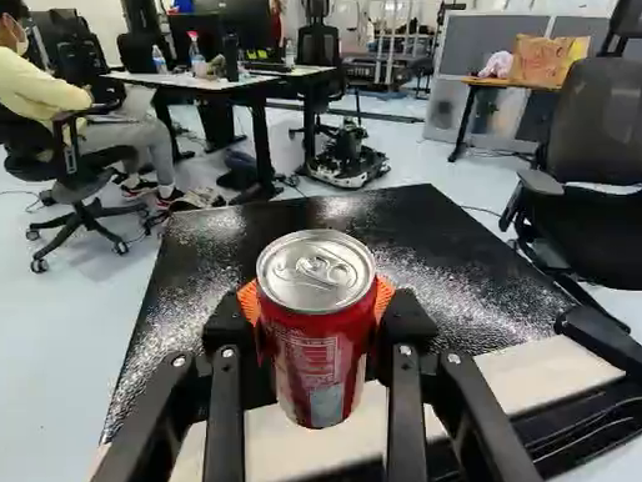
The image puts the can @ x=316, y=349 at a depth of 5 inches.
The image puts the surface at x=19, y=197 at a depth of 88 inches.
Looking through the camera, the surface at x=461, y=310 is about 13 inches away.
The camera is separated from the surface at x=25, y=126 by 47 inches.
Comparing how far the surface at x=606, y=290 and the surface at x=571, y=307 are from the camera, the farther is the surface at x=606, y=290.
The surface at x=365, y=170 appears at a camera distance of 93 inches.
In camera coordinates, the surface at x=10, y=396 has a depth of 40 inches.
Straight-line distance, the surface at x=19, y=197 to the can @ x=316, y=349: 125 inches.
